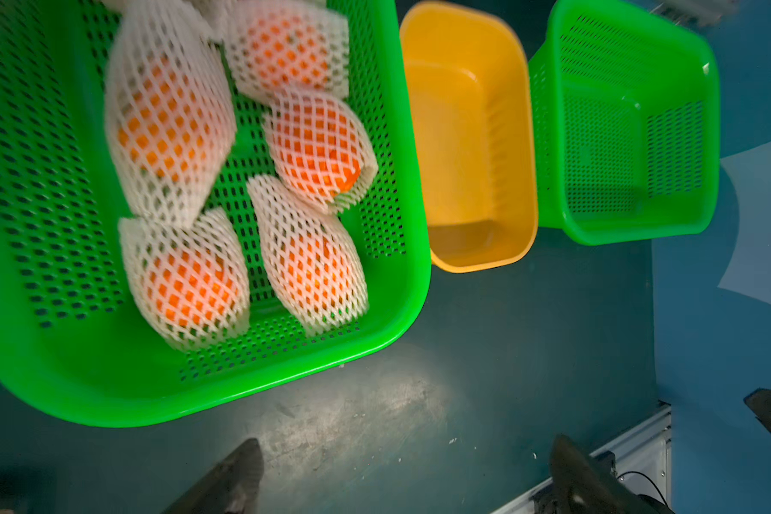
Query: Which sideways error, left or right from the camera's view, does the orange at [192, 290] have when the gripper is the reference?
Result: left
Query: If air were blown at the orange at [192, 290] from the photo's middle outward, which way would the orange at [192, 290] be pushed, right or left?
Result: left
